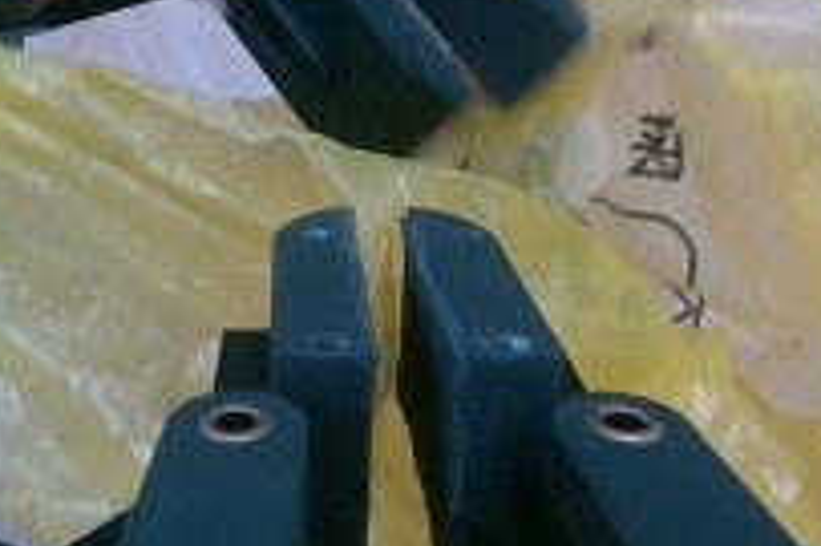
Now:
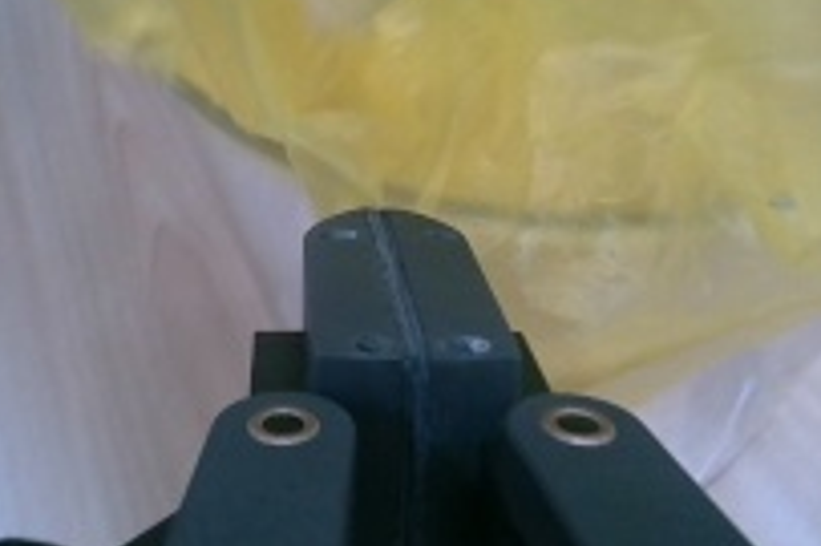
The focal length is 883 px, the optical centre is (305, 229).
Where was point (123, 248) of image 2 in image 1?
hidden
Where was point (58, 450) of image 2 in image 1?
out of view
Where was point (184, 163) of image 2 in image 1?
hidden
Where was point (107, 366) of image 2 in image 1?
out of view
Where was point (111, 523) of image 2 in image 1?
out of view
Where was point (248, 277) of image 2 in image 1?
out of view
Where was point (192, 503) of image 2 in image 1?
on the gripper
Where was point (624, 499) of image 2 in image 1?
on the gripper
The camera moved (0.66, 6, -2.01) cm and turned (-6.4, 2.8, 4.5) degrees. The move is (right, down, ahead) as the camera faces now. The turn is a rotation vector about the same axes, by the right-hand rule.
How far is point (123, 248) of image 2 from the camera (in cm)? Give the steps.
In image 1: hidden, so can't triangulate
Estimated depth ≈ 32.3 cm
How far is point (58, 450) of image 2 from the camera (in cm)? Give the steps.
In image 1: out of view, so can't triangulate
Estimated depth ≈ 27.7 cm
